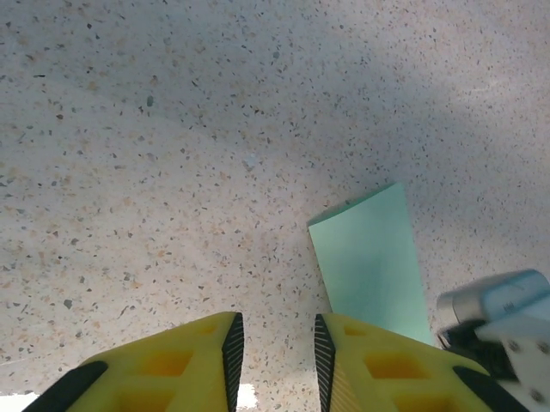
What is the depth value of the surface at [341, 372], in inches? 2.5
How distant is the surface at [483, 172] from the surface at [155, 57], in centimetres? 32.1
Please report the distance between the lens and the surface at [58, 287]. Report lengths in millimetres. 152
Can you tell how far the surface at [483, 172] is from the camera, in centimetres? 33.6
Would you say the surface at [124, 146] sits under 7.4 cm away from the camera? no
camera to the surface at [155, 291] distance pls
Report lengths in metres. 0.174
